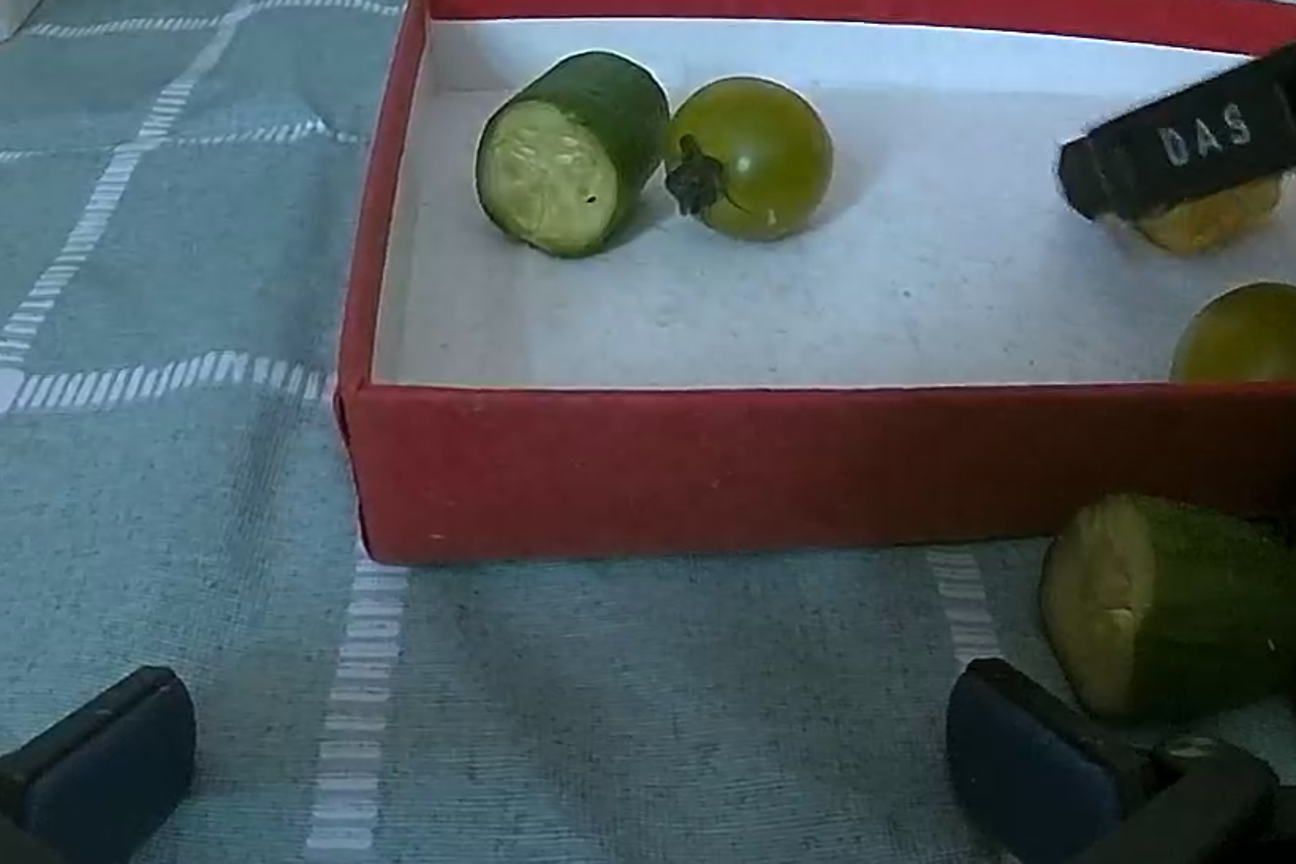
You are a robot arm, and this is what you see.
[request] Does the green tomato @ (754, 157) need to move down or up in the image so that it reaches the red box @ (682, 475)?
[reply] Down.
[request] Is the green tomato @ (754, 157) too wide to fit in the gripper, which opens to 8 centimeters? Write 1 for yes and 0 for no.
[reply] 0
